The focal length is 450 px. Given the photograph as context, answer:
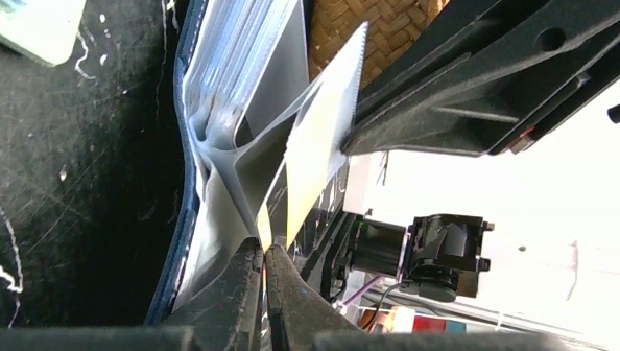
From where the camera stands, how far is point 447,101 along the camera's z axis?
0.627 feet

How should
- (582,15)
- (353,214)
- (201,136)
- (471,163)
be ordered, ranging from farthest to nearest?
(471,163) > (353,214) > (582,15) > (201,136)

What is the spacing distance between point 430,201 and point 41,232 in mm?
743

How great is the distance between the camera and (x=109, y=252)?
0.12 metres

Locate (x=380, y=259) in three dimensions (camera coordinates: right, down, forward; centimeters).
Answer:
(7.7, 9.3, 50.4)

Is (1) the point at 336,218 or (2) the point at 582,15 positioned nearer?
(2) the point at 582,15

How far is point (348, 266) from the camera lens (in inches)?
19.87

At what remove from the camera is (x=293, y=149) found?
0.14m

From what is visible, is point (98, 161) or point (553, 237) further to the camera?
point (553, 237)

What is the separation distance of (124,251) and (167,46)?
0.199 ft

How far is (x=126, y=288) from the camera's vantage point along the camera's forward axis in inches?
5.08

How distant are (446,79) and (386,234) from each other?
34.6cm

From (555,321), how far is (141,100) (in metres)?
0.48

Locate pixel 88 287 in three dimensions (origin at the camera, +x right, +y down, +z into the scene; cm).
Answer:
(-5.8, 2.9, 11.2)

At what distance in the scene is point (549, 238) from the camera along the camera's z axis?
1.522 ft

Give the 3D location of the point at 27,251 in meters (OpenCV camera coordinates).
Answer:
(-0.061, 0.016, 0.091)

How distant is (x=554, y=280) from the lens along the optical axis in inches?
17.63

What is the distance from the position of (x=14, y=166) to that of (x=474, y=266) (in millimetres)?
444

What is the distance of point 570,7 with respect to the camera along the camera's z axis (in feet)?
0.55

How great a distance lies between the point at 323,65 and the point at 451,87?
0.10m

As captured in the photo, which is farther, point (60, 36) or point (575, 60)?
point (575, 60)

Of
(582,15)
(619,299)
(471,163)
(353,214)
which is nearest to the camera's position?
(582,15)

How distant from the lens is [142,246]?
0.439 ft
